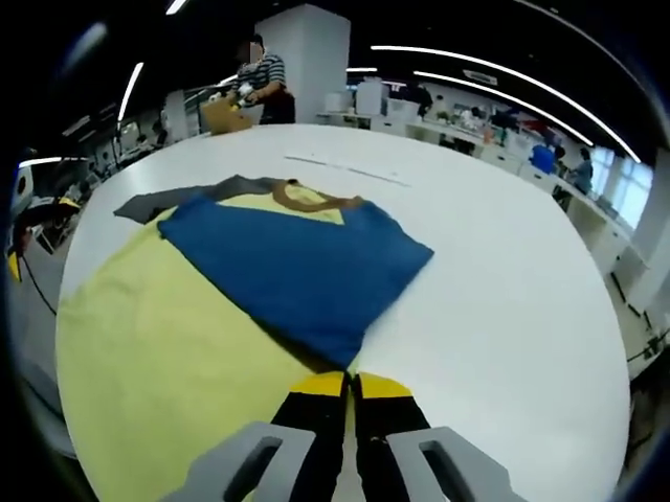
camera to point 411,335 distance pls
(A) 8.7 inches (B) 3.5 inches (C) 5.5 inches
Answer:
(C)
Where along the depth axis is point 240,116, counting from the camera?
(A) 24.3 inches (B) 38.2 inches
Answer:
(B)
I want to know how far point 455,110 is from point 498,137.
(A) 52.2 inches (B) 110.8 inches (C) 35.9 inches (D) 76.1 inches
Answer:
(A)
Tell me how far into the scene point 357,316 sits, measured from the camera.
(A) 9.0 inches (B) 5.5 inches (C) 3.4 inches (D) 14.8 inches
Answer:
(B)
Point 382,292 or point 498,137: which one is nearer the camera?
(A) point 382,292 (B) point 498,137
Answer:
(A)
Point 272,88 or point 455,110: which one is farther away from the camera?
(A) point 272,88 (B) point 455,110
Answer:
(B)
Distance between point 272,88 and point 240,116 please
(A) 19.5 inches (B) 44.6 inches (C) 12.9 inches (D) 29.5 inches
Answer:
(C)
